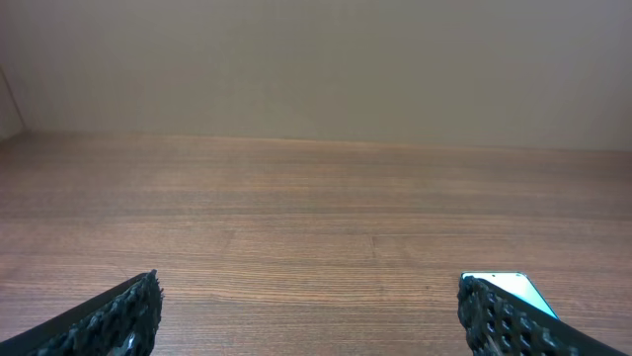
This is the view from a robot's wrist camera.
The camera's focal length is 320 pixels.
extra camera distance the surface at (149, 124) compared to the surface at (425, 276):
27.7 cm
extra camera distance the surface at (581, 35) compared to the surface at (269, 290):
22.6 cm
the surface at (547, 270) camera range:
34.8 cm
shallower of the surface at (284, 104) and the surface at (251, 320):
The surface at (251, 320)
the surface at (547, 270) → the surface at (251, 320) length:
32.0 cm
